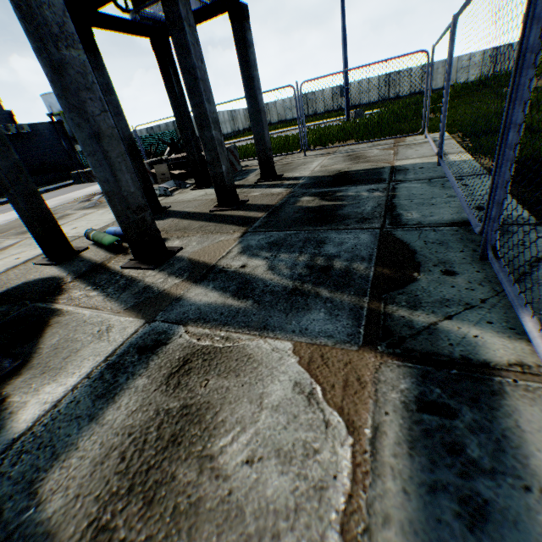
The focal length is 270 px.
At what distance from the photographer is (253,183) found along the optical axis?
7.15 metres

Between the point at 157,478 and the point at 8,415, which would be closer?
the point at 157,478

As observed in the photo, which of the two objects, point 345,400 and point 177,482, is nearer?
point 177,482

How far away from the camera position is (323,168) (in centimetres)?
704

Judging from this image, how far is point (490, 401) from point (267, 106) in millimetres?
48205

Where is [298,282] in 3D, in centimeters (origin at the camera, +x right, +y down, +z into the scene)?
(26, 11, 260)

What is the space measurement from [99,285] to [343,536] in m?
3.48

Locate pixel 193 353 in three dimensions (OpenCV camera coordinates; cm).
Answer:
(-58, 62, 203)

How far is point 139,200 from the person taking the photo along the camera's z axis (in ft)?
11.2

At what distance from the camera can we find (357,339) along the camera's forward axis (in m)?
1.85

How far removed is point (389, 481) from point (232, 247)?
2.96 meters

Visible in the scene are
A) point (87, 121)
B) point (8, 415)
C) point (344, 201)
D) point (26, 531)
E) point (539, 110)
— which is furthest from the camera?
point (539, 110)

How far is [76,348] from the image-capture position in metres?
2.36

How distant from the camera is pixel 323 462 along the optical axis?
1.25 m

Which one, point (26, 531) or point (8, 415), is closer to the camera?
point (26, 531)

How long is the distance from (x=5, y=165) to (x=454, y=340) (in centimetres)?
573

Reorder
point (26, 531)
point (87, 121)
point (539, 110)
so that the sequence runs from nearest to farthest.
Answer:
1. point (26, 531)
2. point (87, 121)
3. point (539, 110)

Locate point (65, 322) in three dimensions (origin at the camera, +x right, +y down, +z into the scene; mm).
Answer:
(-2105, 525, 2777)

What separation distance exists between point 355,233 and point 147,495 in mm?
3005

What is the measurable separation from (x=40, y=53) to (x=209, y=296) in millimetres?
2867

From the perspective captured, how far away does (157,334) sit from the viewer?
231 centimetres

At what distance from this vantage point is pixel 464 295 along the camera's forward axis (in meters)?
2.02

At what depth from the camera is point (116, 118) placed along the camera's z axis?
5352 millimetres
